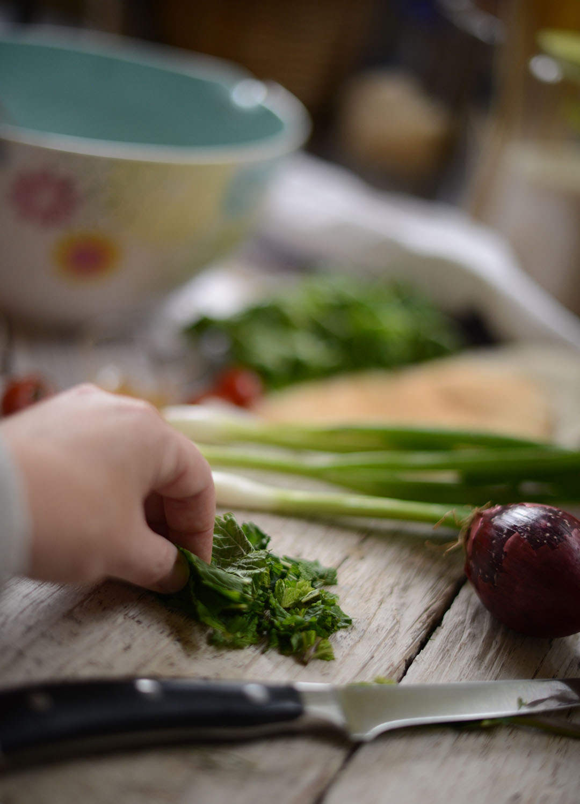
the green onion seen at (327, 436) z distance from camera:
26.6 inches.
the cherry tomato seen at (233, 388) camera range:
31.3 inches.
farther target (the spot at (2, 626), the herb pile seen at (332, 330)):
The herb pile seen at (332, 330).
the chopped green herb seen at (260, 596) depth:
20.3 inches.
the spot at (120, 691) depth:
17.4 inches.
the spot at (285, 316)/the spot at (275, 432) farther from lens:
The spot at (285, 316).
